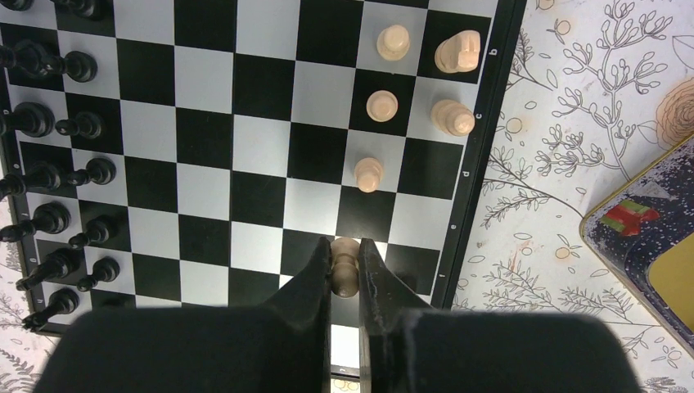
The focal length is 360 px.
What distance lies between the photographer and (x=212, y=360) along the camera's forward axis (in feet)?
0.10

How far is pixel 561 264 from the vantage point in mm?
226

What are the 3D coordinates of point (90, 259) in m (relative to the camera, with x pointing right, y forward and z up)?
(-0.168, 0.227, -0.038)

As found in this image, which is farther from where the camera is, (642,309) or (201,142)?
(642,309)

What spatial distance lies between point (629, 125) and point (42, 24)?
12.75 inches

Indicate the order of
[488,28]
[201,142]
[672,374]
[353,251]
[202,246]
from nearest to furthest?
[353,251] < [488,28] < [201,142] < [202,246] < [672,374]

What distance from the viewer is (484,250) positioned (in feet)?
0.74

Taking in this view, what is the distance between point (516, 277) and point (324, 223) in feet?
0.43

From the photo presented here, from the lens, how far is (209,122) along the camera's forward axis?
0.19m

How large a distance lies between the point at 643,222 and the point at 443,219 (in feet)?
0.33

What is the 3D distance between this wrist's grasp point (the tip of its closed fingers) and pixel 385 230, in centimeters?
6.2

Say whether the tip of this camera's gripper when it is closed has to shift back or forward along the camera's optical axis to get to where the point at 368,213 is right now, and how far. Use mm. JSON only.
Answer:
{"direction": "forward", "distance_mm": 56}

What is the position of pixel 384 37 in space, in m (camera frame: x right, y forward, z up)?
(0.015, 0.156, 0.072)

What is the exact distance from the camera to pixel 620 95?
0.19m

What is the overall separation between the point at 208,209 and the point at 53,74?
10.8 cm

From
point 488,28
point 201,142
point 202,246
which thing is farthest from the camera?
point 202,246

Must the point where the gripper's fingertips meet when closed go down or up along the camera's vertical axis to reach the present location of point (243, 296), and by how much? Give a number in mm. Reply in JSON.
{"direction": "down", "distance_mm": 44}

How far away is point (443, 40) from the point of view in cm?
17.6

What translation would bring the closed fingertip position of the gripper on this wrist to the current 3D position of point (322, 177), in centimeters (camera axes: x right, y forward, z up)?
(-1.5, 5.1, 3.1)

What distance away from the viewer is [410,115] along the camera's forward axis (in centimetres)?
18.8

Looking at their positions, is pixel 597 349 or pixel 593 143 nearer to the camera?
pixel 597 349

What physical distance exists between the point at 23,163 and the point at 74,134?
0.177ft

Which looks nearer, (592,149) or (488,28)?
(488,28)

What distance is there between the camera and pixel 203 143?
0.20 metres

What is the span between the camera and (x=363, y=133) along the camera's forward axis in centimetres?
19.2

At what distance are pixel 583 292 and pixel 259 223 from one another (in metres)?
0.21

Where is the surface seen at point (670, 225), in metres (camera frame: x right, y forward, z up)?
(0.153, 0.167, -0.012)
